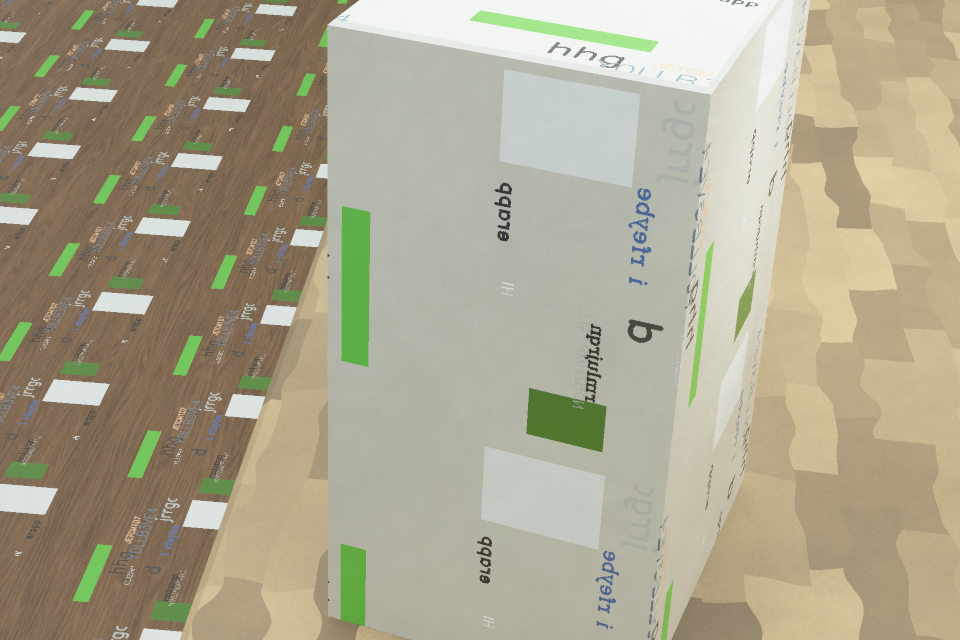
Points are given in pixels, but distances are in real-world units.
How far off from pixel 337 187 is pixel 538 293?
1.51 inches

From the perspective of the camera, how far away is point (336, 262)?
1.020 feet

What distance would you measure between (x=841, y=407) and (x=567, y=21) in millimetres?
165

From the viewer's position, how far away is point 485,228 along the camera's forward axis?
0.974 feet

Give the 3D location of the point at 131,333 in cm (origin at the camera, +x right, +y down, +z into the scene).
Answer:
(-44.0, 1.7, 228.5)

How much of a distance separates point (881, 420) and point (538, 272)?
6.02 inches

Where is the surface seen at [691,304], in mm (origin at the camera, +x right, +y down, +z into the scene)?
(34, -3, 293)

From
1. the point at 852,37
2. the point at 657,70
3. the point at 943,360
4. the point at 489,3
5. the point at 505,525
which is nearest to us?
the point at 657,70

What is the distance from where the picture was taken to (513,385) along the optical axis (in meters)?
0.309

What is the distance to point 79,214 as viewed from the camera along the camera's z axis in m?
2.562

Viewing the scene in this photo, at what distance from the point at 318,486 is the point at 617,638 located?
89mm

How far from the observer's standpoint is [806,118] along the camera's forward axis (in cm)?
57.2

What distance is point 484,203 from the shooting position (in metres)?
0.295

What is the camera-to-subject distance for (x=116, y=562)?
1.884 m

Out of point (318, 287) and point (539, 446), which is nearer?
point (539, 446)

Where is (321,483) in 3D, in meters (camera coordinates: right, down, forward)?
(-0.034, 0.035, 0.390)

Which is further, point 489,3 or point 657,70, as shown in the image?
point 489,3

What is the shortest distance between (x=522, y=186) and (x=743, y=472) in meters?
0.127

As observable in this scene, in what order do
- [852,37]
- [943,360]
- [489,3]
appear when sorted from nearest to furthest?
[489,3]
[943,360]
[852,37]

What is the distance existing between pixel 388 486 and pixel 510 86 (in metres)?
0.084

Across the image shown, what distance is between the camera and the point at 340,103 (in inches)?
11.64

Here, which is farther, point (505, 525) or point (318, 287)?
point (318, 287)

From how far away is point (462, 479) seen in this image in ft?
1.059
